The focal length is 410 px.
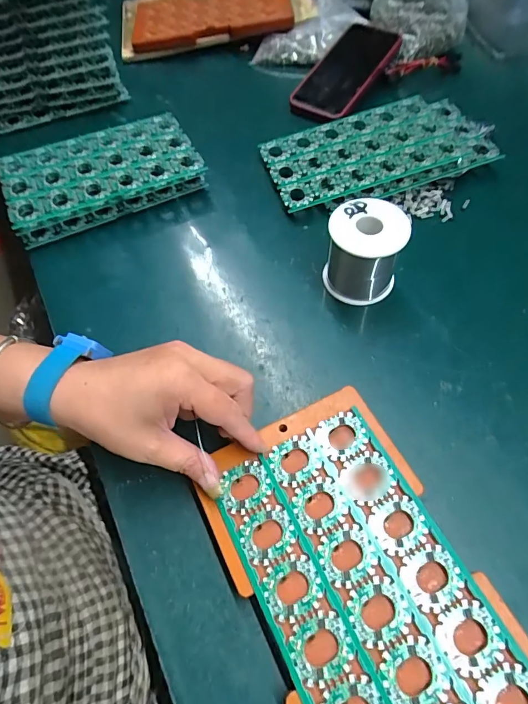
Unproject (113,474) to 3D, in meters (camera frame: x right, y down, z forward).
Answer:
(-0.112, 0.091, 0.307)

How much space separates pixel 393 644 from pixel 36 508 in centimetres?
28.1

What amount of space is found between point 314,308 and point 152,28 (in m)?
0.554

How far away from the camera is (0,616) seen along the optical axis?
19.5 cm

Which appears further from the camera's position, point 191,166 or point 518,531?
point 191,166

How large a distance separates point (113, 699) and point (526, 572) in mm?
286

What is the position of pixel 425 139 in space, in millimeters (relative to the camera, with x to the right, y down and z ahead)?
(182, -238, 465)

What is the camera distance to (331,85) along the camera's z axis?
21.29 inches

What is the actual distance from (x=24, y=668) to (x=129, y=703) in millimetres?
133

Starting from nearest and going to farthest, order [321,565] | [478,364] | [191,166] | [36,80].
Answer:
[321,565]
[478,364]
[191,166]
[36,80]

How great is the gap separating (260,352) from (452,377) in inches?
6.38

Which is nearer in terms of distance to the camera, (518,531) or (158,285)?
(518,531)

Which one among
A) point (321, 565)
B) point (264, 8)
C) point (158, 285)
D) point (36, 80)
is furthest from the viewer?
point (264, 8)

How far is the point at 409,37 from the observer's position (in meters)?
0.575

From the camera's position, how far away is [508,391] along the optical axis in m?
0.332

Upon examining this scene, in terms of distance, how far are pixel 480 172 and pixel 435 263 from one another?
6.26 inches

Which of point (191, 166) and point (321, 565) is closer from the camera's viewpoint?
point (321, 565)

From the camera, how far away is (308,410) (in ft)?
1.022

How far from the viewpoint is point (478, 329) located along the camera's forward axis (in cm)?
36.1

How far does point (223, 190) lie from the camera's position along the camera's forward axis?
0.471 meters

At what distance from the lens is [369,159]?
45.8 centimetres

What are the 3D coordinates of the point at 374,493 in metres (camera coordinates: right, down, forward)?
(0.074, 0.095, 0.274)

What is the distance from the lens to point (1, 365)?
27.5 centimetres
